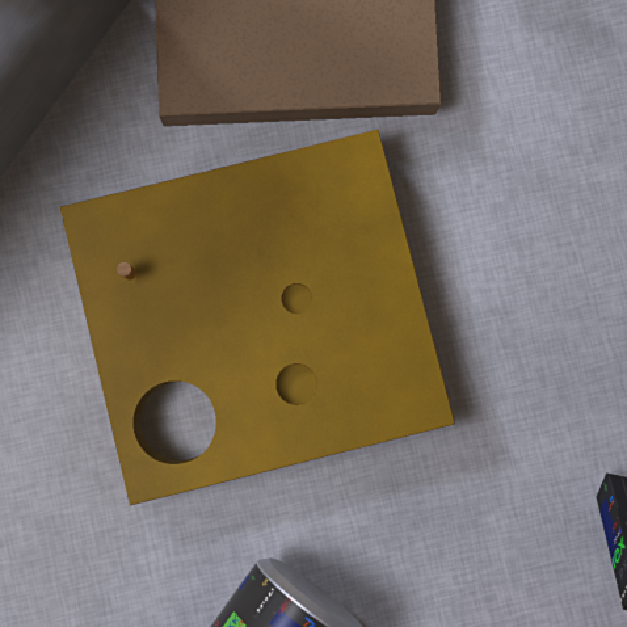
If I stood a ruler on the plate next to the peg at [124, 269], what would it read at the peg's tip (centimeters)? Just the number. 2
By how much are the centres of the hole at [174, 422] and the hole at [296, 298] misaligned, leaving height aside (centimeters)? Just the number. 9
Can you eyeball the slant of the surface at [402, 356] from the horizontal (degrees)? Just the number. 0
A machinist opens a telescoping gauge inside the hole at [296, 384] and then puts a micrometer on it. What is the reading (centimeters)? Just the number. 2
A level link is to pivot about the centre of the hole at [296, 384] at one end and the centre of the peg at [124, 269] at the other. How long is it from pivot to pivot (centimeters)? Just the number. 10
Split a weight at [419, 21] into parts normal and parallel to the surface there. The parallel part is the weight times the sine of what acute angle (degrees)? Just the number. 0
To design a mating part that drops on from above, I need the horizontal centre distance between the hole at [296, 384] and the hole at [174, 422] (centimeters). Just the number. 6
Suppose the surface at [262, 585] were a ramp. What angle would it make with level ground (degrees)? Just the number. 52
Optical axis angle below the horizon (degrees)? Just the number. 85
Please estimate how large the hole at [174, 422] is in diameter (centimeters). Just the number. 4
